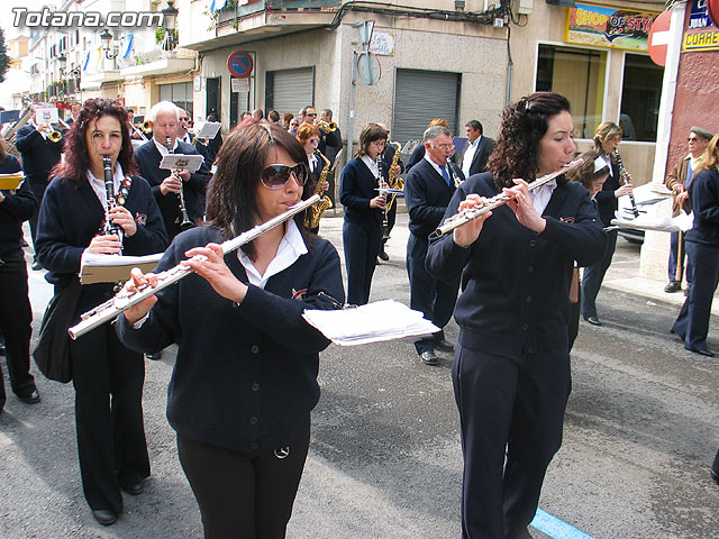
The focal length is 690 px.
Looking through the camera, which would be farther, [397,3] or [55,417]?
[397,3]

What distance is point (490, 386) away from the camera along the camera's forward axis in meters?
2.79

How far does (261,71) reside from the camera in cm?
1909

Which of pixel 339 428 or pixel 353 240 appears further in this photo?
pixel 353 240

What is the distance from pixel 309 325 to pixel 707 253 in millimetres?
5478

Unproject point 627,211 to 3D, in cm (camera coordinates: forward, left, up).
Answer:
(669, -260, 56)

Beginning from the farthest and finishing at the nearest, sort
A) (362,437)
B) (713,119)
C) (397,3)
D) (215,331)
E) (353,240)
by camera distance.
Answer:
(397,3), (713,119), (353,240), (362,437), (215,331)

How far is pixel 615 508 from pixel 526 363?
1378mm

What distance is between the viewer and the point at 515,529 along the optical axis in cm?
299

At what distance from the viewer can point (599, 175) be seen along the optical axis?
5.48 m

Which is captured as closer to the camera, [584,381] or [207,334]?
[207,334]

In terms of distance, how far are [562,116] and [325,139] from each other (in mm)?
11592

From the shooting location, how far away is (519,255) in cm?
281

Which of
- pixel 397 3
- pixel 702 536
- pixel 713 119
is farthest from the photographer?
pixel 397 3

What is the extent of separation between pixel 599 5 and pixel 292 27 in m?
7.66

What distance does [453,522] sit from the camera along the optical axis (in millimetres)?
3459

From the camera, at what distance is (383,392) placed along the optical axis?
520 cm

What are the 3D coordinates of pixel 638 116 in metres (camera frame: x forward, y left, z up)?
(18.56, -7.51, 4.12)

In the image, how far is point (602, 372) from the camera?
584 centimetres

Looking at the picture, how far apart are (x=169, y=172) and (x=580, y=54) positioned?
1487 centimetres

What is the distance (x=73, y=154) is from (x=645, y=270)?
8021 millimetres

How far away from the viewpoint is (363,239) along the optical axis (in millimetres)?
6914

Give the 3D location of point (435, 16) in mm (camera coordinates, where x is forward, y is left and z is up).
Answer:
(15859, -1743, 5822)
